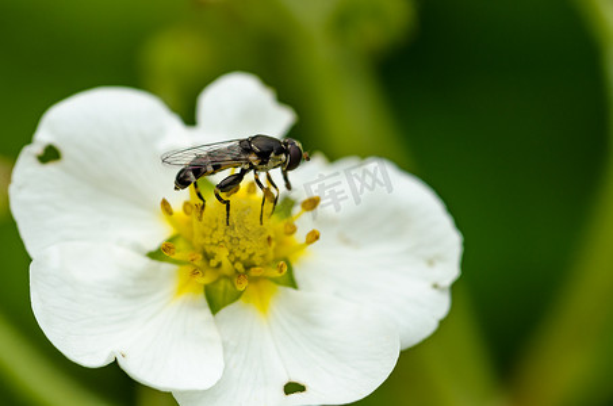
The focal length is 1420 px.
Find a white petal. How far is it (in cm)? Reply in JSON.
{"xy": [125, 316], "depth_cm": 7.7}
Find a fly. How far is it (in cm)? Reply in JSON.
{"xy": [240, 159], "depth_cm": 7.9}
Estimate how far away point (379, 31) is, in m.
0.106
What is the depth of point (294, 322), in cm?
7.9
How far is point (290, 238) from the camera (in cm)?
8.3
